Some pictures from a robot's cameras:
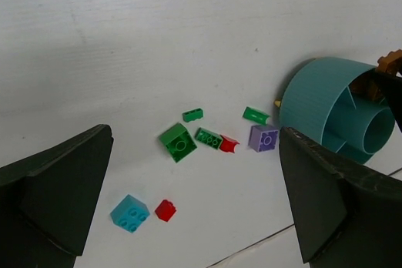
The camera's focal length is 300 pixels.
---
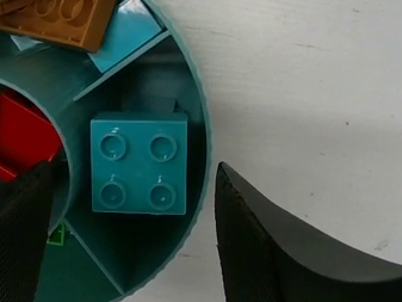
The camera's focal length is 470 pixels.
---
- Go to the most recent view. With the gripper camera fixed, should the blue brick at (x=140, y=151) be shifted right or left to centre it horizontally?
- Right.
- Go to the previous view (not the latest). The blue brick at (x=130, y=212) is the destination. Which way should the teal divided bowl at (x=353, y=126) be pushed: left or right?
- Left.
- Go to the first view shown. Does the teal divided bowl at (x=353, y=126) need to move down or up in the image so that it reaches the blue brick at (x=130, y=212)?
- Down.
